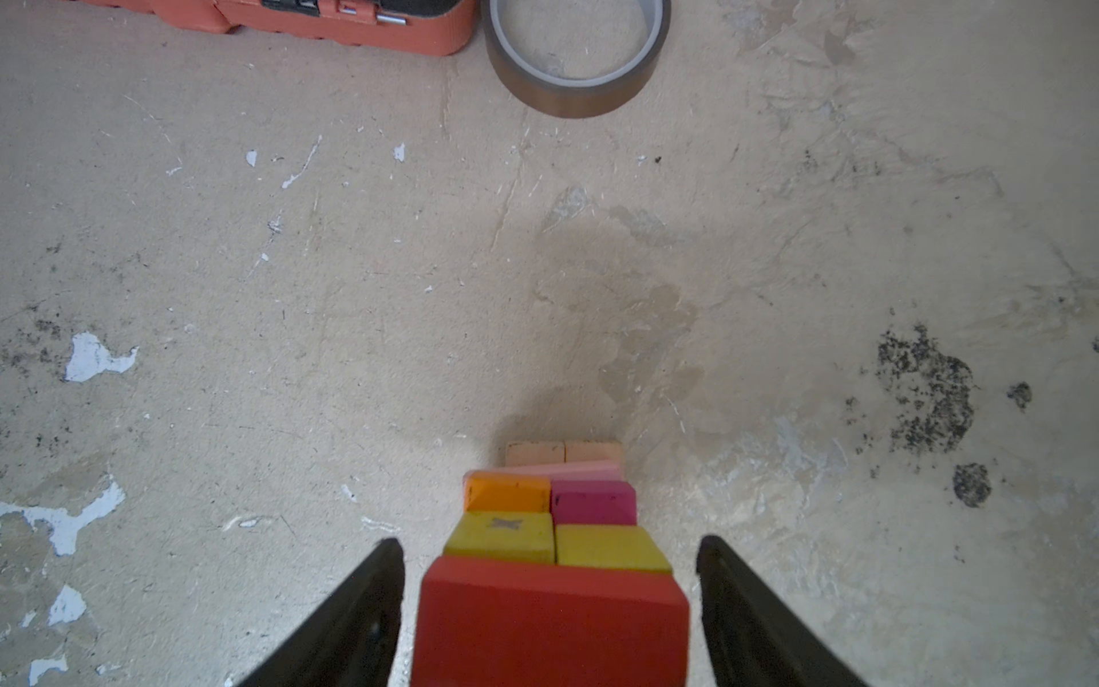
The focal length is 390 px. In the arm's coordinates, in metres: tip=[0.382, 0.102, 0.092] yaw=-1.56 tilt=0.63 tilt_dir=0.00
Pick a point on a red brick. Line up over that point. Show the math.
Red brick: at (550, 625)
Where the gripper would land: (544, 562)
Offset right in the image ≈ 0.002 m
Offset up in the image ≈ -0.009 m
Image right, in the arm's axes = (cos(yaw), sin(yaw)) = (cos(-1.56), sin(-1.56)) = (0.011, -1.000)
Image up, in the arm's axes = (-sin(yaw), cos(yaw)) = (1.000, 0.011)
Move = offset right * image right + offset up * image up = 0.002 * (0.011, -1.000) + (-0.009) * (1.000, 0.011) = (-0.009, -0.002) m
Target = tip + move = (0.382, 0.102) + (-0.009, -0.002) = (0.373, 0.100) m
Distance to move = sqrt((-0.009)^2 + (-0.002)^2) = 0.009 m
Already lined up (within 0.02 m)? 0.009 < 0.02, so yes
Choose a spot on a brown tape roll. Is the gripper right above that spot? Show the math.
Brown tape roll: at (576, 58)
Where the gripper would land: (544, 562)
Offset right in the image ≈ 0.018 m
Offset up in the image ≈ 0.201 m
Image right, in the arm's axes = (cos(yaw), sin(yaw)) = (cos(-1.56), sin(-1.56)) = (0.011, -1.000)
Image up, in the arm's axes = (-sin(yaw), cos(yaw)) = (1.000, 0.011)
Move = offset right * image right + offset up * image up = 0.018 * (0.011, -1.000) + 0.201 * (1.000, 0.011) = (0.201, -0.016) m
Target = tip + move = (0.382, 0.102) + (0.201, -0.016) = (0.583, 0.086) m
Distance to move = sqrt(0.201^2 + (-0.016)^2) = 0.202 m
Lined up (within 0.02 m)? 0.202 >= 0.02, so no
